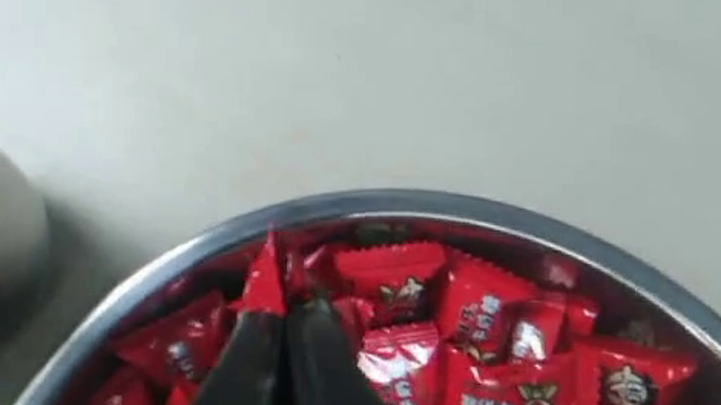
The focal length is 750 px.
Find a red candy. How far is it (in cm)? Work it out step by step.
Pixel: (388, 275)
Edges: (387, 245), (398, 323)
Size in the image = sqrt((398 - 387)^2 + (323 - 245)^2) = 79 px
Physical size ≈ 2.2 cm
Distance from the camera = focal length * physical size / size in the image = 750 * 2.2 / 79 = 20.9 cm
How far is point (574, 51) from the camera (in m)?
0.248
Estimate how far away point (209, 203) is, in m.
0.242
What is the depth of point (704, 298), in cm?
22.6
